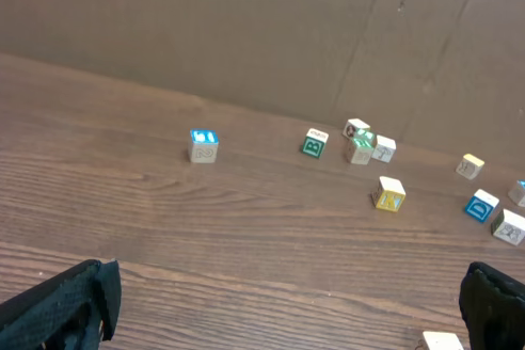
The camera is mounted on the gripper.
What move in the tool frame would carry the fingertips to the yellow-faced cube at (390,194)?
right by 0.139m, then down by 0.161m, then forward by 0.302m

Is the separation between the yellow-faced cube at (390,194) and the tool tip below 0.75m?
yes

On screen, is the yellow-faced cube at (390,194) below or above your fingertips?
above

